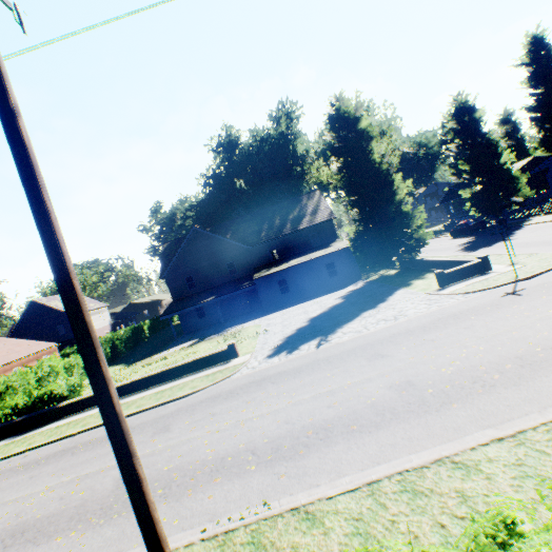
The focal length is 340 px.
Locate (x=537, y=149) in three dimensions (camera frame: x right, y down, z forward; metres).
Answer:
(43.45, -21.22, 54.85)

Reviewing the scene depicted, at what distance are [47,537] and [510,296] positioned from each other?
16.4 metres

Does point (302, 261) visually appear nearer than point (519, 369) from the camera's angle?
No

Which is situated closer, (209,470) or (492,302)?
(209,470)

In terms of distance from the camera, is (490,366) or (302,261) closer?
(490,366)

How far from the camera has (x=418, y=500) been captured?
5.43m

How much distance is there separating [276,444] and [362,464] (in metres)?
2.56

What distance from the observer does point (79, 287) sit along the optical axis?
12.4 ft

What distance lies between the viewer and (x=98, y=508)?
871cm

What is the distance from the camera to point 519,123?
61.7 metres

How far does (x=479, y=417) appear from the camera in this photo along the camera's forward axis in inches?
276

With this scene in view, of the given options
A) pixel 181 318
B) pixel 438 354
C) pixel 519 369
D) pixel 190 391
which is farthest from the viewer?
pixel 181 318

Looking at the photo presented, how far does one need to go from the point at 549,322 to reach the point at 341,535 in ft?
29.0

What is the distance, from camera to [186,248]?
38467mm

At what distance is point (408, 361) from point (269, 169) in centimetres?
4568

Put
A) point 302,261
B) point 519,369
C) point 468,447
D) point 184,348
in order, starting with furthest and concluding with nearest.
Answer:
point 302,261
point 184,348
point 519,369
point 468,447

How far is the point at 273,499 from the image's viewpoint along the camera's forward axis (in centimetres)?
680

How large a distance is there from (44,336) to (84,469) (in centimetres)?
5304

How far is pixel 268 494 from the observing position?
7.00 metres

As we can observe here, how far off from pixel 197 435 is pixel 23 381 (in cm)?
1809

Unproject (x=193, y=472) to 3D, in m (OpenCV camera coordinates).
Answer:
(-2.09, 4.93, 8.79)

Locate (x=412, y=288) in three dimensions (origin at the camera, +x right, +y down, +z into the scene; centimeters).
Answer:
(852, 70, 2114)

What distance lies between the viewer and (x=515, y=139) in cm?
6116
